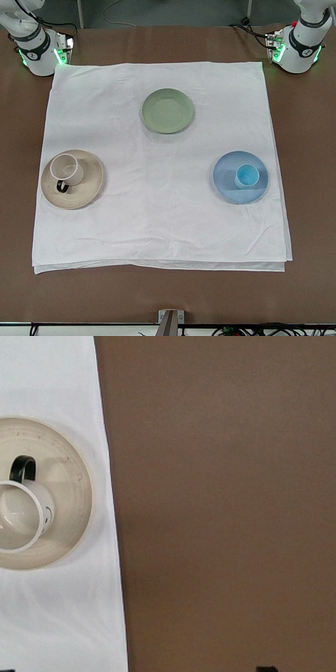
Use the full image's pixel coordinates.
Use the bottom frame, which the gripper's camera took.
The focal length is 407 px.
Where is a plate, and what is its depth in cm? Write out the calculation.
Position in the image: (68, 485)
Edges: (16, 418), (16, 570)
Span in pixels = 570 - 418 = 152 px
Actual span ≈ 22.5 cm
Distance from the camera = focal length * actual span / span in pixels = 407 * 22.5 / 152 = 60.2 cm
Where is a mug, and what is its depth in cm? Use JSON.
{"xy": [11, 516], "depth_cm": 59.8}
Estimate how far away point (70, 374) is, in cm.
57.6
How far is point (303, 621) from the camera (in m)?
0.642
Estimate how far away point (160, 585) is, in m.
0.636
